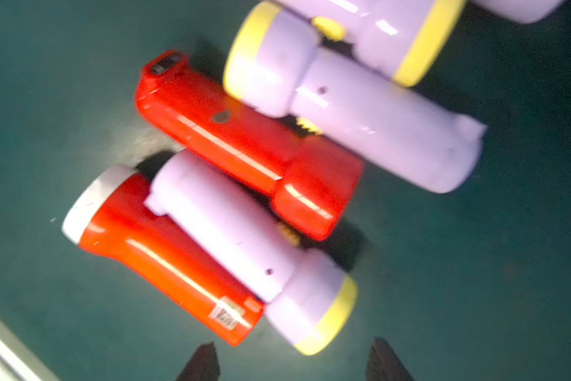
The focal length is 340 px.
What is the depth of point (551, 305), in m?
0.194
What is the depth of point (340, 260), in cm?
21.1
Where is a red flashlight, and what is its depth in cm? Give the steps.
Location: (307, 173)
Endpoints: (139, 82), (346, 205)
Span in pixels = sqrt((346 - 139)**2 + (205 - 82)**2) = 241 px
True span ~ 11.9 cm
Distance = focal length * true span / span in pixels = 340 * 11.9 / 241 = 16.8 cm
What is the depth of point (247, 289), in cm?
19.5
